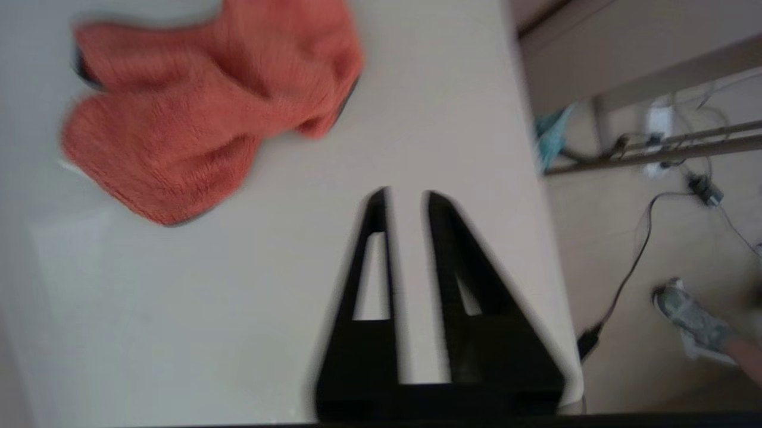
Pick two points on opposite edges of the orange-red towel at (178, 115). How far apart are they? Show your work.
Physical size ≈ 16.7 cm
Opposite edges: (62, 136), (351, 85)
Size in the image = sqrt((351 - 62)^2 + (136 - 85)^2) = 293 px
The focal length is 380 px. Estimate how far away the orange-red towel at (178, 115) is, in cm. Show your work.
Depth = focal length * physical size / size in the image = 380 * 16.7 / 293 = 21.7 cm
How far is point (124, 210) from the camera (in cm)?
24.5
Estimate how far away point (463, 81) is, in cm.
29.2
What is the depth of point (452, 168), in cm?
29.2
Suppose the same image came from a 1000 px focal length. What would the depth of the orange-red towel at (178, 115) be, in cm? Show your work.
Depth = focal length * physical size / size in the image = 1000 * 16.7 / 293 = 57.0 cm
